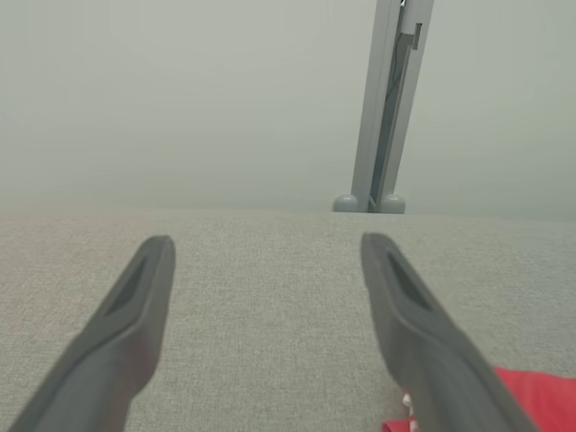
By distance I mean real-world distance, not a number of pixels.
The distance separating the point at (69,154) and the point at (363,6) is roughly 49.2 centimeters.
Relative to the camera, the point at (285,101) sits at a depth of 67.7 centimeters.
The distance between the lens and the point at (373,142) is 71.4 centimeters.
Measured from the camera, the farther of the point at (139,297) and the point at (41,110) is the point at (41,110).
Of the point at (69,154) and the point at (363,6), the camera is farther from the point at (69,154).
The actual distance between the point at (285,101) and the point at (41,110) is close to 36.8 centimeters.
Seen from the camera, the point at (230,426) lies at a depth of 24.3 centimeters.
